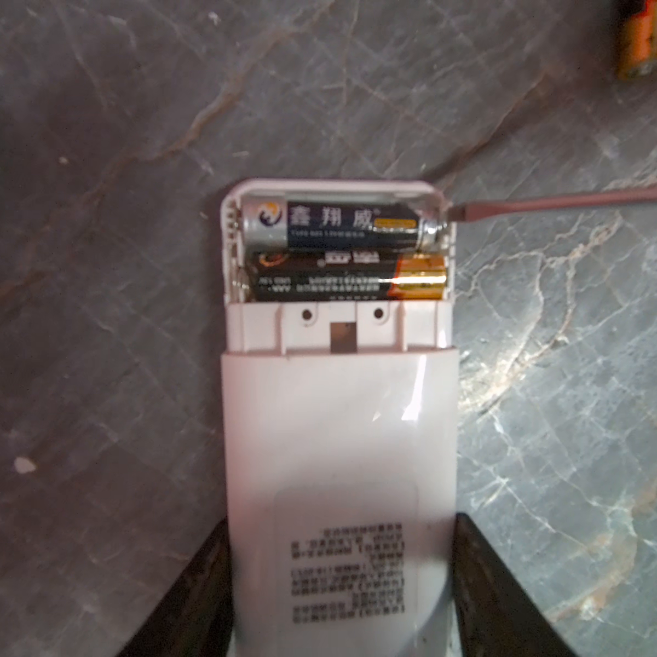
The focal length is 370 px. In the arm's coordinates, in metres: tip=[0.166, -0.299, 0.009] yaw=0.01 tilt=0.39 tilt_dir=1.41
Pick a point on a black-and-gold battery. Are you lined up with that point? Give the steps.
Black-and-gold battery: at (350, 278)
Spot straight below the gripper: (339, 540)
Error right in the image ≈ 0.002 m
Error up in the image ≈ 0.061 m
Image right, in the arm's axes = (cos(yaw), sin(yaw)) = (cos(0.01), sin(0.01)) = (1.000, 0.010)
Image up, in the arm's axes = (-sin(yaw), cos(yaw)) = (-0.010, 1.000)
Move = error right × image right + error up × image up = 0.002 × (1.000, 0.010) + 0.061 × (-0.010, 1.000) = (0.001, 0.061) m
Target = tip + move = (0.166, -0.299) + (0.001, 0.061) = (0.167, -0.238) m
Length of the move = √(0.001² + 0.061²) = 0.061 m
Lined up (within 0.02 m)? 0.061 ≥ 0.02, so no
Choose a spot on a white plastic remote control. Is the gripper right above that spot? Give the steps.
White plastic remote control: at (339, 433)
Spot straight below the gripper: (339, 540)
Error right in the image ≈ -0.001 m
Error up in the image ≈ 0.030 m
Image right, in the arm's axes = (cos(yaw), sin(yaw)) = (cos(0.01), sin(0.01)) = (1.000, 0.010)
Image up, in the arm's axes = (-sin(yaw), cos(yaw)) = (-0.010, 1.000)
Move = error right × image right + error up × image up = -0.001 × (1.000, 0.010) + 0.030 × (-0.010, 1.000) = (-0.001, 0.030) m
Target = tip + move = (0.166, -0.299) + (-0.001, 0.030) = (0.165, -0.269) m
Length of the move = √((-0.001)² + 0.030²) = 0.030 m
Lined up (within 0.02 m)? 0.030 ≥ 0.02, so no
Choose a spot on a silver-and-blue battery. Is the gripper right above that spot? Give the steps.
Silver-and-blue battery: at (341, 222)
Spot straight below the gripper: (339, 540)
Error right in the image ≈ 0.000 m
Error up in the image ≈ 0.073 m
Image right, in the arm's axes = (cos(yaw), sin(yaw)) = (cos(0.01), sin(0.01)) = (1.000, 0.010)
Image up, in the arm's axes = (-sin(yaw), cos(yaw)) = (-0.010, 1.000)
Move = error right × image right + error up × image up = 0.000 × (1.000, 0.010) + 0.073 × (-0.010, 1.000) = (-0.001, 0.073) m
Target = tip + move = (0.166, -0.299) + (-0.001, 0.073) = (0.165, -0.226) m
Length of the move = √((-0.001)² + 0.073²) = 0.073 m
Lined up (within 0.02 m)? 0.073 ≥ 0.02, so no
